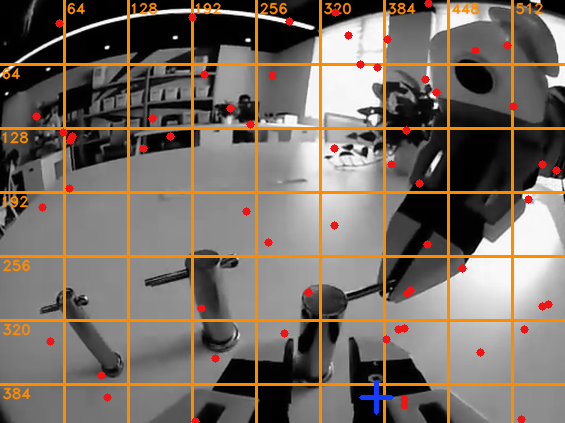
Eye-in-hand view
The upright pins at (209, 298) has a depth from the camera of 0.4 feet.
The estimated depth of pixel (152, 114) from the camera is 13.5 feet.
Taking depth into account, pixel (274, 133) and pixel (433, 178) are 11.7 feet apart.
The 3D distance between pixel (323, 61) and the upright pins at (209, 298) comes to 15.0 feet.
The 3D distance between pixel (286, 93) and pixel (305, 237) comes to 17.1 feet.
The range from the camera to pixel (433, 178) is 0.4 feet.
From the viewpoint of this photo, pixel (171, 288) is 0.6 feet away.
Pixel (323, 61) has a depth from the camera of 11.9 feet.
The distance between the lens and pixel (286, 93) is 15.6 feet.
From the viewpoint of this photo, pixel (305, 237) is 0.9 feet away.
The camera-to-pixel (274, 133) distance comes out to 11.4 feet.
